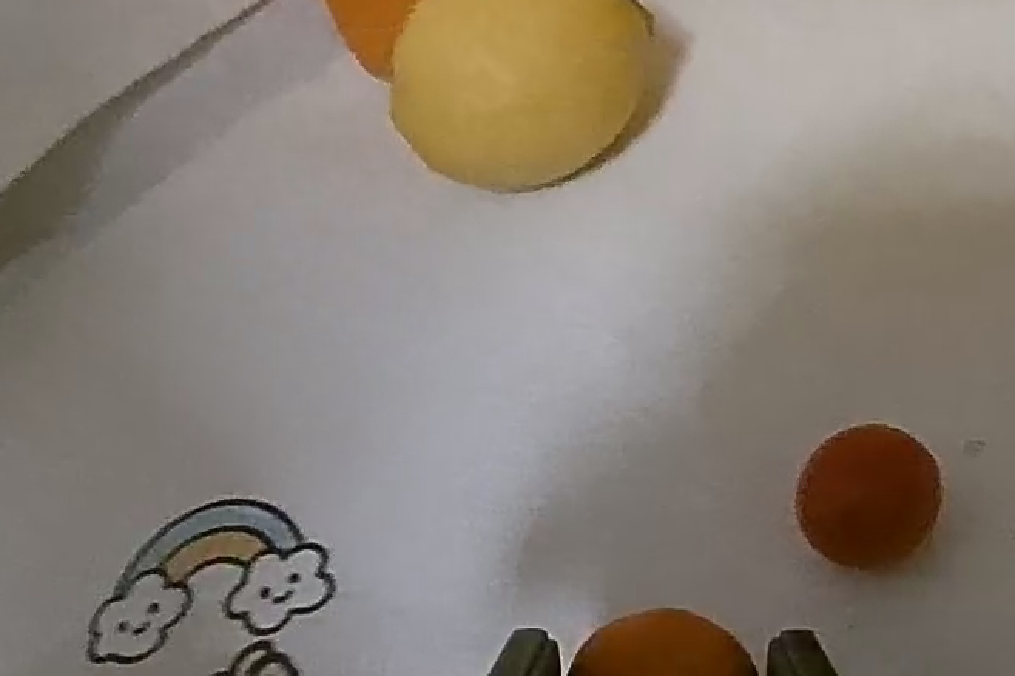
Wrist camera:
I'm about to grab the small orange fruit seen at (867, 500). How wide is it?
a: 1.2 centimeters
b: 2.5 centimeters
b
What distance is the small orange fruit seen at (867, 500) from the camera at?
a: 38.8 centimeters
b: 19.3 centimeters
b
